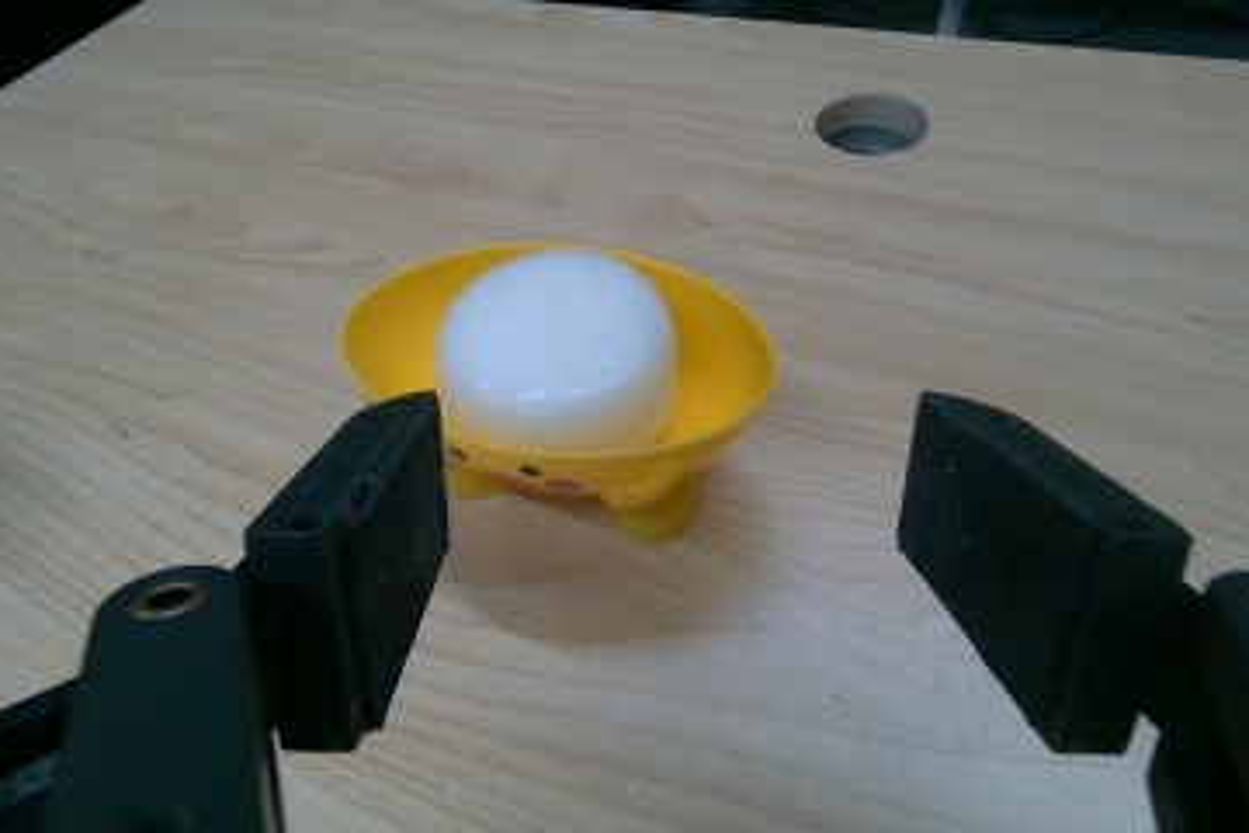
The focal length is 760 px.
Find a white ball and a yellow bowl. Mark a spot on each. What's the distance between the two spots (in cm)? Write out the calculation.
White ball: at (556, 352), depth ≈ 19.4 cm
Yellow bowl: at (643, 480), depth ≈ 19.2 cm
Offset across the image ≈ 4.0 cm
Depth offset = 19.4 - 19.2 = 0.2 cm
Straight-line distance = √(offset across the image² + depth offset²) = √(4.0² + 0.2²) = 4.0 cm
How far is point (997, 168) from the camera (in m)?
0.317
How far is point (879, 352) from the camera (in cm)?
26.3
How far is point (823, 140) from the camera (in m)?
0.370
